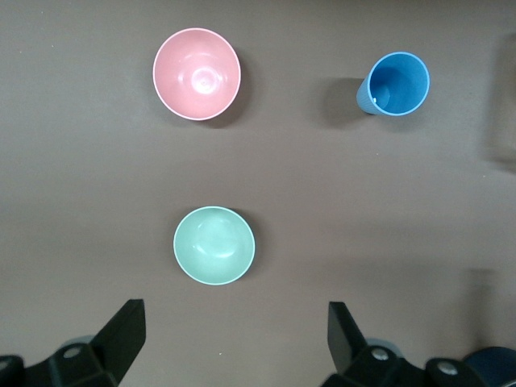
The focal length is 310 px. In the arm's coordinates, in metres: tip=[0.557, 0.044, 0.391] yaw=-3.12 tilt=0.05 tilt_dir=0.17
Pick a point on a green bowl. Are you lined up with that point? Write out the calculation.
Green bowl: at (214, 239)
Spot straight below the gripper: (261, 201)
Error right in the image: about -0.087 m
Error up in the image: about -0.070 m
Image right, in the arm's axes = (cos(yaw), sin(yaw)) = (cos(-3.12), sin(-3.12)) = (-1.000, -0.022)
Image up, in the arm's axes = (-sin(yaw), cos(yaw)) = (0.022, -1.000)
Move = error right * image right + error up * image up = -0.087 * (-1.000, -0.022) + (-0.070) * (0.022, -1.000) = (0.085, 0.072) m
New position = tip + move = (0.557, 0.044) + (0.085, 0.072) = (0.642, 0.116) m
Length of the move = sqrt(0.085^2 + 0.072^2) = 0.111 m
Lined up (within 0.02 m)? 0.111 >= 0.02, so no
